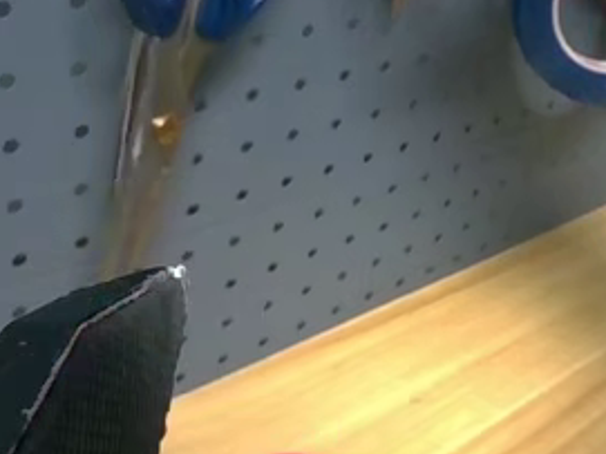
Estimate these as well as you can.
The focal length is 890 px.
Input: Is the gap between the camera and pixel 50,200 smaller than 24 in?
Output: yes
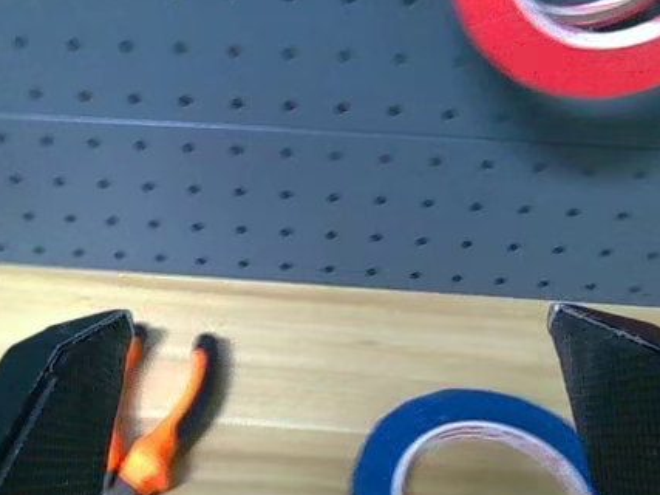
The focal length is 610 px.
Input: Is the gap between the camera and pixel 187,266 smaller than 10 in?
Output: no
